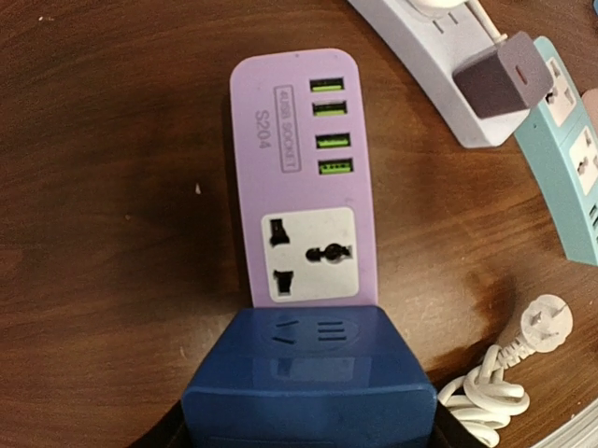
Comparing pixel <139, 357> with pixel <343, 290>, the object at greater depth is pixel <139, 357>.
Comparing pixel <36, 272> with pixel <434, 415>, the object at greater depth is pixel <36, 272>.
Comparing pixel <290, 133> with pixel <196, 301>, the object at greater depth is pixel <196, 301>.
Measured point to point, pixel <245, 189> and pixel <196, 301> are 6.7 cm apart.
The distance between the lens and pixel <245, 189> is 11.4 cm.
